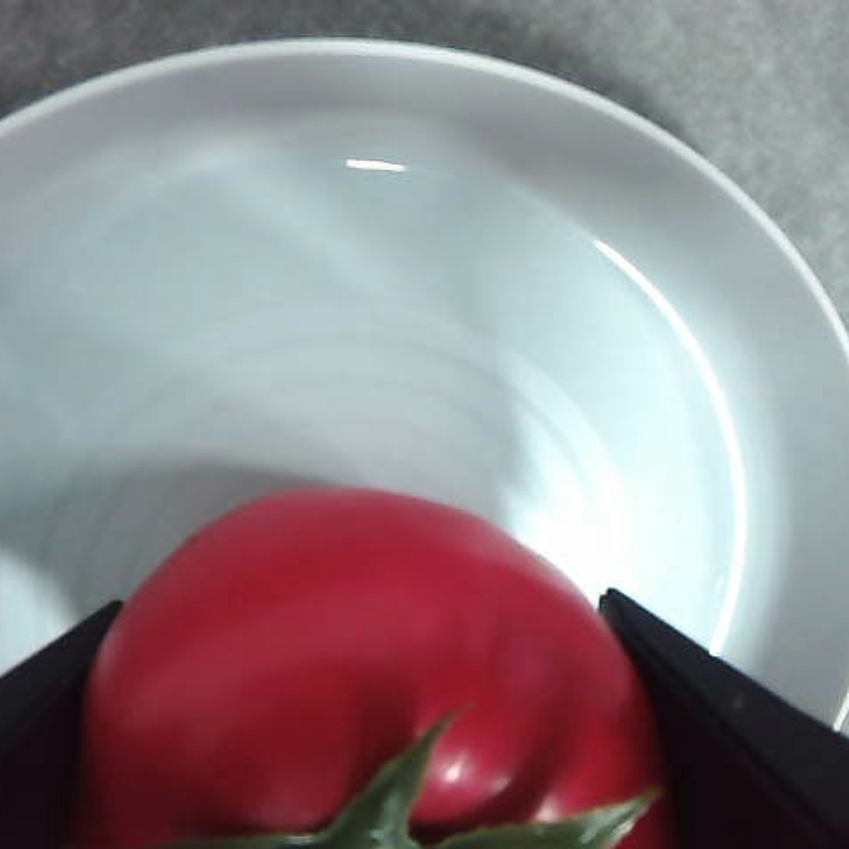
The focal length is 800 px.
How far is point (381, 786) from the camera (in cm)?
7.3
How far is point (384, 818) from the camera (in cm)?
7.1
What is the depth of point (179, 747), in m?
0.078
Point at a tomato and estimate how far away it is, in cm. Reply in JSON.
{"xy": [310, 632], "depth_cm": 8.2}
